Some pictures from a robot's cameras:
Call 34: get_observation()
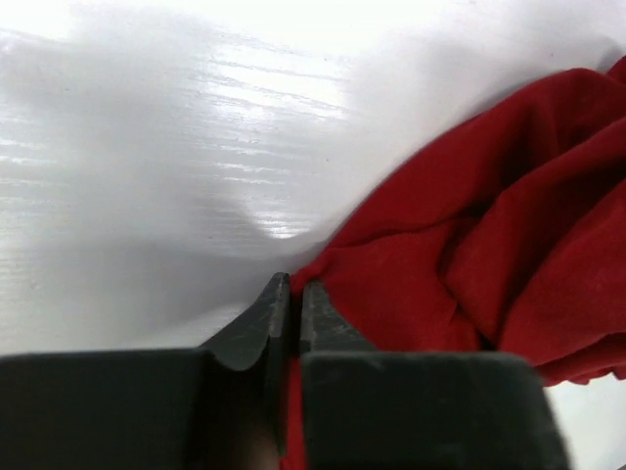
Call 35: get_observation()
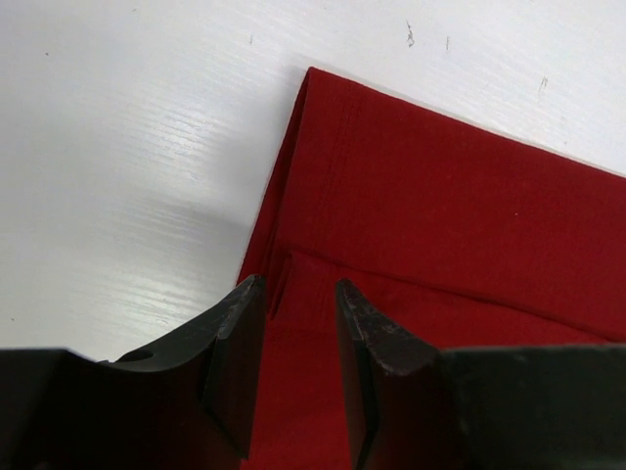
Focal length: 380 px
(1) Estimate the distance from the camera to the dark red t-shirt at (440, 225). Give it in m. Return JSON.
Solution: {"estimate_m": 0.195}
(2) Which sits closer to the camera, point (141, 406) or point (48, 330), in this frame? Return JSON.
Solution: {"estimate": "point (141, 406)"}
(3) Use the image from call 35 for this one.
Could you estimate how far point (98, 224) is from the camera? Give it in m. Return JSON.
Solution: {"estimate_m": 0.172}
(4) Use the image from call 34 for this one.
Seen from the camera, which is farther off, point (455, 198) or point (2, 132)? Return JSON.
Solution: {"estimate": "point (455, 198)"}
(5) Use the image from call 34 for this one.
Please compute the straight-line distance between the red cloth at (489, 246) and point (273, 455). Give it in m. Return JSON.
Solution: {"estimate_m": 0.120}
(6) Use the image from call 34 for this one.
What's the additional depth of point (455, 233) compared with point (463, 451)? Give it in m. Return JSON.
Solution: {"estimate_m": 0.137}
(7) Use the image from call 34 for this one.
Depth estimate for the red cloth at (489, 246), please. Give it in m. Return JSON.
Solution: {"estimate_m": 0.158}
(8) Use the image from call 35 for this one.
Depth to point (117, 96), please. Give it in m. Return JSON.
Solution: {"estimate_m": 0.164}
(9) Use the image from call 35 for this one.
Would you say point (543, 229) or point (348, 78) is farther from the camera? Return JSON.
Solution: {"estimate": "point (543, 229)"}
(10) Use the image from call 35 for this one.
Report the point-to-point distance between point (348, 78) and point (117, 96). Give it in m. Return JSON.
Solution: {"estimate_m": 0.103}
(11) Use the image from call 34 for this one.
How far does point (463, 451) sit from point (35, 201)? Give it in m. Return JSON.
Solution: {"estimate_m": 0.122}
